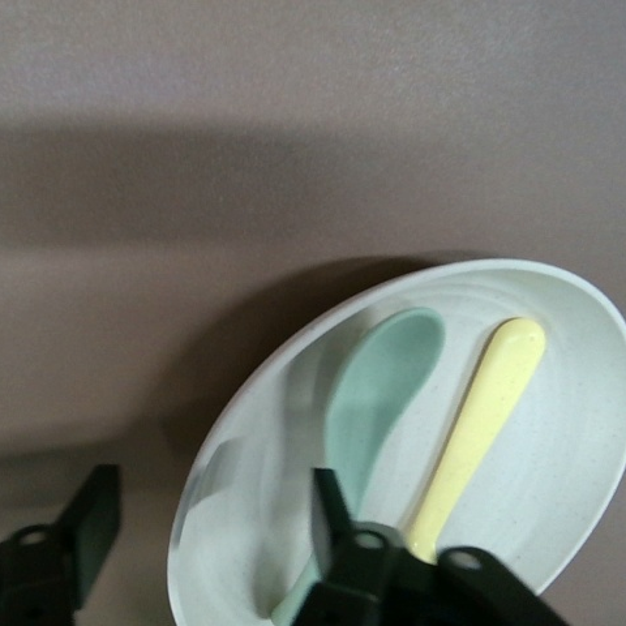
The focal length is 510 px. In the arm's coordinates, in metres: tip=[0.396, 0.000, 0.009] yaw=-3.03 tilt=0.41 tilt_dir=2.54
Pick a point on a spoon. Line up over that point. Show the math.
Spoon: pixel (386, 386)
Going straight down, the gripper lands at: (206, 487)
Gap right in the picture ~ 0.061 m
Gap up in the picture ~ 0.033 m
Picture right, in the arm's axes = (cos(yaw), sin(yaw)) = (cos(-3.03), sin(-3.03)) = (-0.994, -0.111)
Picture up, in the arm's axes = (-sin(yaw), cos(yaw)) = (0.111, -0.994)
Move = gap right * picture right + gap up * picture up = 0.061 * (-0.994, -0.111) + 0.033 * (0.111, -0.994) = (-0.057, -0.040) m
Goal = tip + move = (0.396, 0.000) + (-0.057, -0.040) = (0.339, -0.040) m
Distance to move = sqrt((-0.057)**2 + (-0.040)**2) = 0.070 m
Lined up already (within 0.02 m)? 0.070 >= 0.02, so no
